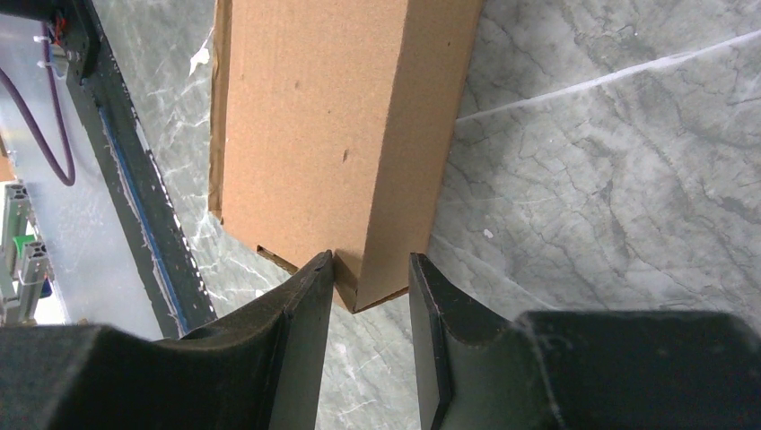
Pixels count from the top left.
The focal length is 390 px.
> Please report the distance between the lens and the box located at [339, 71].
5.2 in
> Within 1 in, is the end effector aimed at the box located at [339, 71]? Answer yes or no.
no
